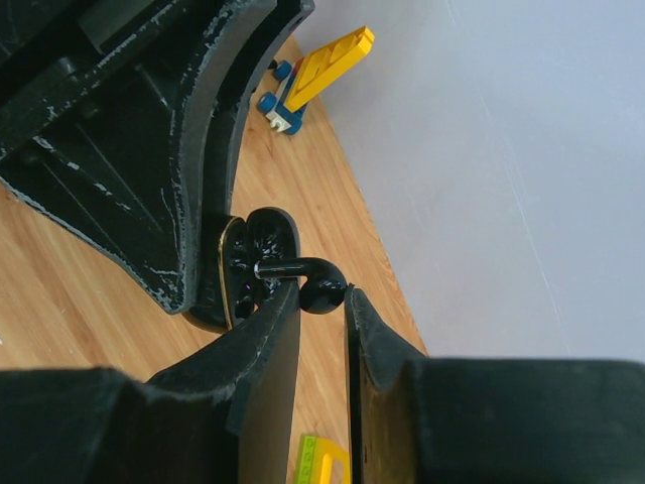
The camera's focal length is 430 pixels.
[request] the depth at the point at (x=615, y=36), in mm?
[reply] 413
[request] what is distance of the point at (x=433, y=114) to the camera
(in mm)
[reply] 566
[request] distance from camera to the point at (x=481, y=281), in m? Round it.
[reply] 0.62
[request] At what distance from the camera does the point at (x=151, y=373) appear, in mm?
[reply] 438
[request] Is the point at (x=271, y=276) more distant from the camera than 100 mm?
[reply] yep
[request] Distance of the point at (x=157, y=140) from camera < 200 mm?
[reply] yep
